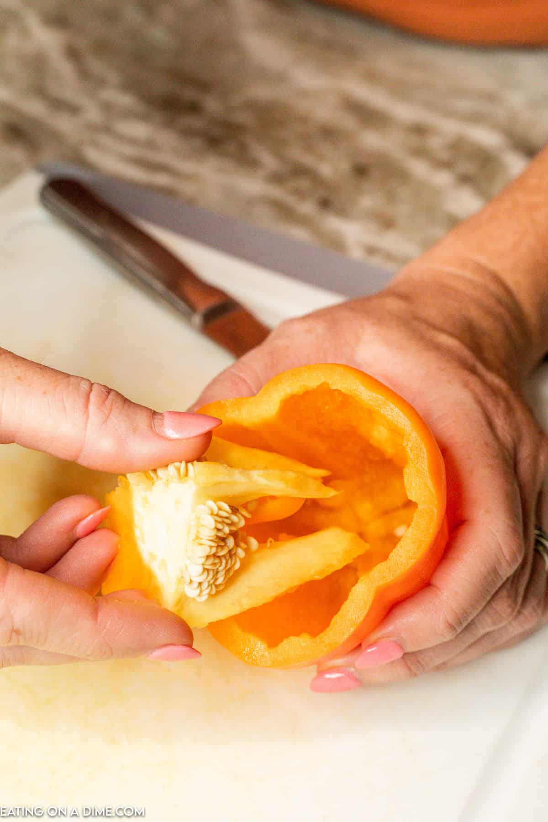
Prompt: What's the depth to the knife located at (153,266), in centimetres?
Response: 49 cm

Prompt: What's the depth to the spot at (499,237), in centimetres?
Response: 47 cm

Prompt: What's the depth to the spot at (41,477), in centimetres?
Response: 43 cm

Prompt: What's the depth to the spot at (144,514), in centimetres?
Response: 35 cm

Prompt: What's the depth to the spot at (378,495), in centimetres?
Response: 41 cm

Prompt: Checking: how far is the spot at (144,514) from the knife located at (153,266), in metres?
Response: 0.16 m

